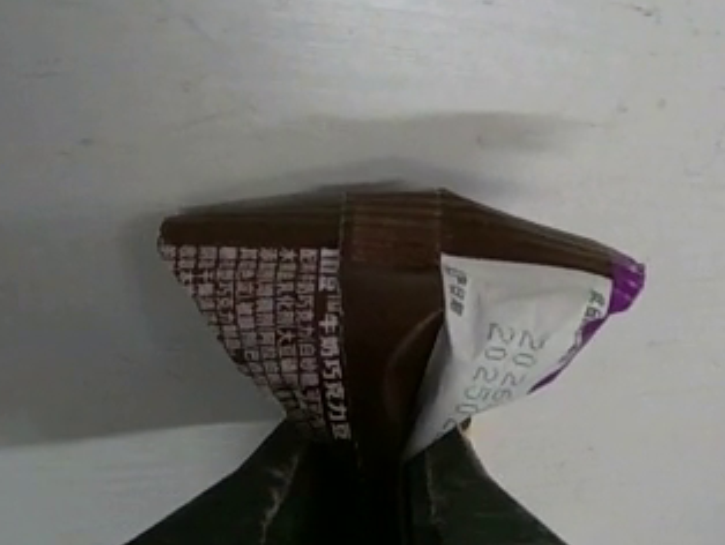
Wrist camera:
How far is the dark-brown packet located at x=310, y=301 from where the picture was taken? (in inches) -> 4.4 in
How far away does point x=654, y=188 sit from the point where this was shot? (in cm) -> 14.4 cm
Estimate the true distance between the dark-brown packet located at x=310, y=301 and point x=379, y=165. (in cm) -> 2.5 cm
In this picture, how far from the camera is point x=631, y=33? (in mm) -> 124 mm
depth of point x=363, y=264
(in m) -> 0.111 m
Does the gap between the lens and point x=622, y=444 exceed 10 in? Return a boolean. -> False
